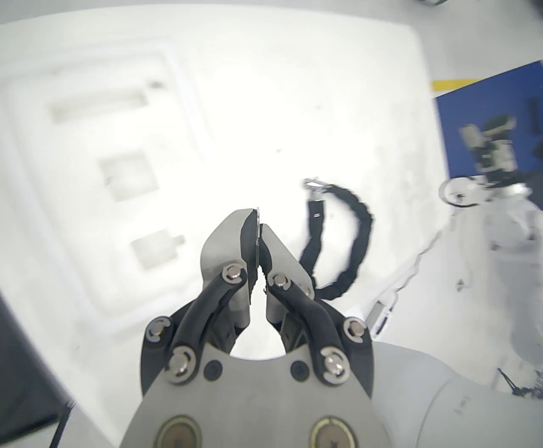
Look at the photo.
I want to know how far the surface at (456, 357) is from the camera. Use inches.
86.6
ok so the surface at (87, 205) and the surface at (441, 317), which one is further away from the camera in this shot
surface at (441, 317)
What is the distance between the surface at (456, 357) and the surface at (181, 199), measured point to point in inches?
138.0
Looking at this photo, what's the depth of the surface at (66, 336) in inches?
8.8
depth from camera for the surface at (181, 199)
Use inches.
10.7
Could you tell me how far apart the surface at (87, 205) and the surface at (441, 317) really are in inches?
112.5
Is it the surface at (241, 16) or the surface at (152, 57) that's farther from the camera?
surface at (241, 16)
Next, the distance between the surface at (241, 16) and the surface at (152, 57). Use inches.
6.6
